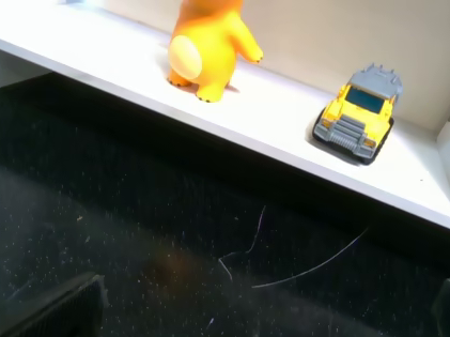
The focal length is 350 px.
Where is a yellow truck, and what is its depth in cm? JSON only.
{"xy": [354, 124], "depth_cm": 29.1}
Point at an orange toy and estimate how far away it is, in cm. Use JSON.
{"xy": [211, 36], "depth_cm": 30.4}
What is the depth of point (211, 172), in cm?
40.5
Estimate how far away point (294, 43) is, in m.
0.43
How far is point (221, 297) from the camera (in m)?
0.28
